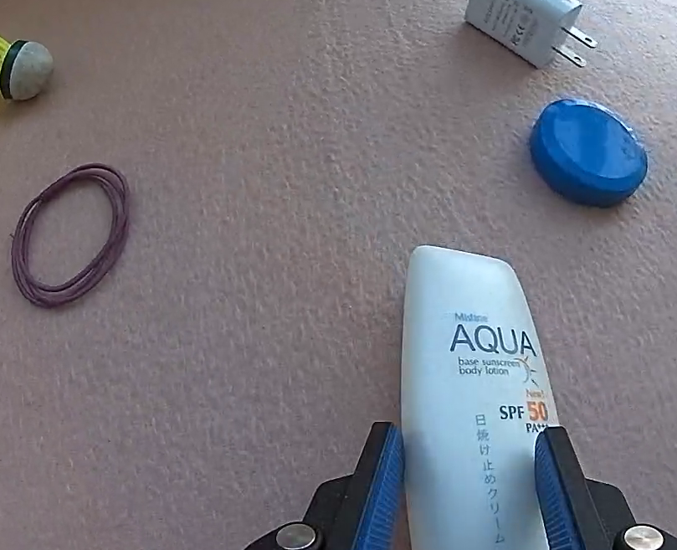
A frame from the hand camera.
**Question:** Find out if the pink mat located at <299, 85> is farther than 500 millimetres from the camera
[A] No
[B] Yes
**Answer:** A

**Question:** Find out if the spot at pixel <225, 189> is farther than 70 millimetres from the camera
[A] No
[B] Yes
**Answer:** B

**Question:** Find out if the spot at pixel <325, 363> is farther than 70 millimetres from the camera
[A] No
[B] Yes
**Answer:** B

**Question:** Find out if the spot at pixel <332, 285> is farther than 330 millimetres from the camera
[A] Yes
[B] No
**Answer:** B

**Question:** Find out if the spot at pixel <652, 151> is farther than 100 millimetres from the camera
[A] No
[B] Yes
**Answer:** B

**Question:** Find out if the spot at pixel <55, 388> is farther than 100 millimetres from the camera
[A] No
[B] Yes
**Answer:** B

